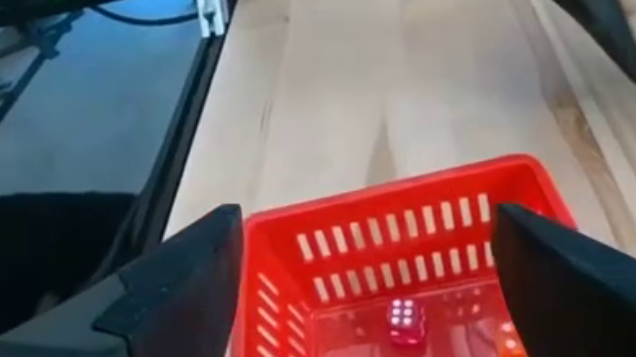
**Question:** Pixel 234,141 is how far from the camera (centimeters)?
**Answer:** About 33.1 cm.

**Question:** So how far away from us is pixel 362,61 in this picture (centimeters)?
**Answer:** About 35.4 cm.

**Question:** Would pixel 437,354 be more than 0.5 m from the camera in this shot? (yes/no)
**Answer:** No.

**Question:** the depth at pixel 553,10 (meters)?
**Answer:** About 0.338 m.

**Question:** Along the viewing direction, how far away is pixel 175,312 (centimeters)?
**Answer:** About 7.2 cm.

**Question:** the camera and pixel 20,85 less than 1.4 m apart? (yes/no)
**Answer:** No.

